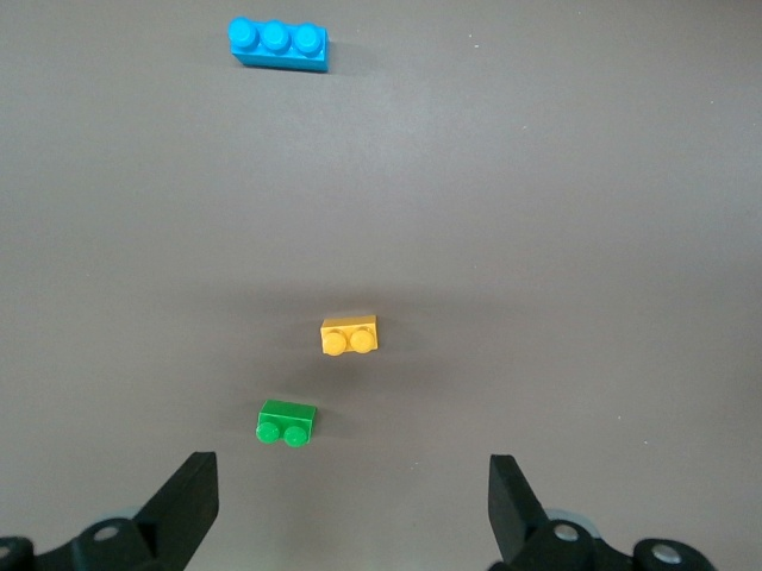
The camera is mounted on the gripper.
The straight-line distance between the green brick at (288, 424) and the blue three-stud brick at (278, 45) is 402 mm.
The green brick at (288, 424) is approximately 66 mm in width.
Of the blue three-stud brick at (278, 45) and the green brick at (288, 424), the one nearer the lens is the blue three-stud brick.
